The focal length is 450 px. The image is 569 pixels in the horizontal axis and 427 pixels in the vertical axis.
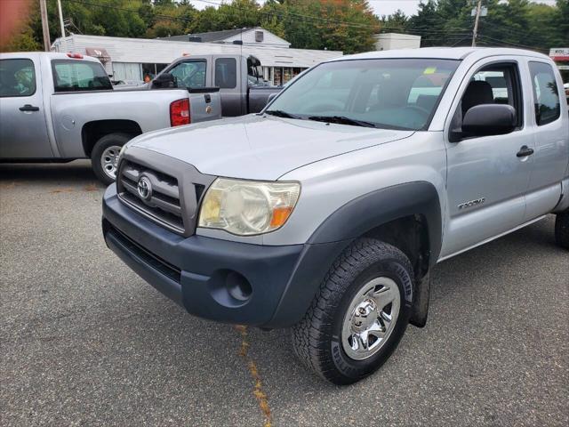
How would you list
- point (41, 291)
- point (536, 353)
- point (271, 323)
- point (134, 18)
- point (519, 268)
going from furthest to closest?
point (134, 18)
point (519, 268)
point (41, 291)
point (536, 353)
point (271, 323)

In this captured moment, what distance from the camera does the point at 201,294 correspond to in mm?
2049

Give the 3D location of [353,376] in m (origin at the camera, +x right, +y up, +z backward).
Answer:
(0.36, -0.86, -2.38)

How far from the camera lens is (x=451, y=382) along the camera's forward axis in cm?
246

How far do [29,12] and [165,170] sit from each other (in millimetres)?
1069

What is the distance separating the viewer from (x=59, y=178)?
7105mm

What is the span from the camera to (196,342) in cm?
279

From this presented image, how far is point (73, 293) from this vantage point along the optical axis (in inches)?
132

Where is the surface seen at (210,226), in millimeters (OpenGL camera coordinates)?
(-340, -59, -2070)

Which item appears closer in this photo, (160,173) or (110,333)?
(160,173)

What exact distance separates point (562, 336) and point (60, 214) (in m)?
5.00

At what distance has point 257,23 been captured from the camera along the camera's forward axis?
63.6 m

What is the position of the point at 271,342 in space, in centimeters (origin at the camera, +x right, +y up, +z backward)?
(-8, -80, -283)

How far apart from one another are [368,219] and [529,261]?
9.04 feet

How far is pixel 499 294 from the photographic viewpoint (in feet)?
11.5

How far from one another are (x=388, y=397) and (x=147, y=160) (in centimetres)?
179

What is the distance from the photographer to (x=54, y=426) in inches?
82.7

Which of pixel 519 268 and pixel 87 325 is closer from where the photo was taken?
pixel 87 325

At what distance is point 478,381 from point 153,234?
1.91 m

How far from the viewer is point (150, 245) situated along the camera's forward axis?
228 cm

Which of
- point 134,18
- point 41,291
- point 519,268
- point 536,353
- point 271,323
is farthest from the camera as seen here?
point 134,18

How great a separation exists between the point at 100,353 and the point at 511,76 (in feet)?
11.1

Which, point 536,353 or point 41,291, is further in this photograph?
point 41,291
